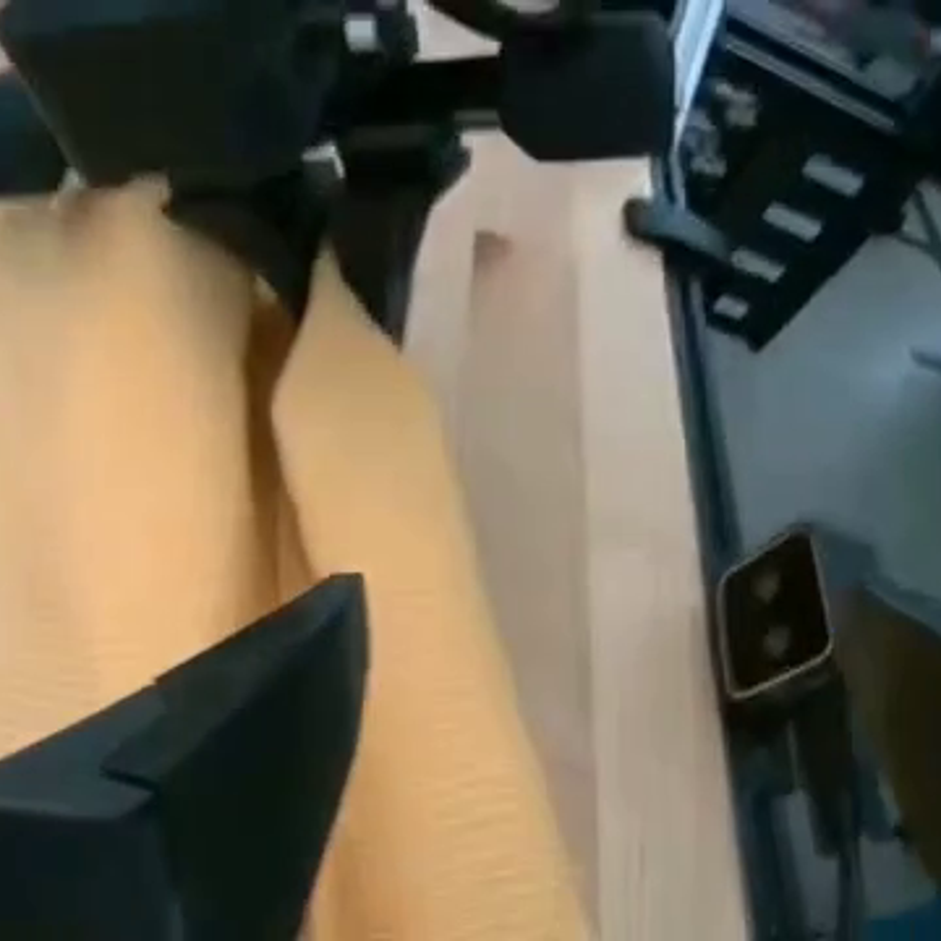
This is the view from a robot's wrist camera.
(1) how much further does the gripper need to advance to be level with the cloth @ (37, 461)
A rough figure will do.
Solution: About 4 inches
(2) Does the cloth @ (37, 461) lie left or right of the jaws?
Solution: Left
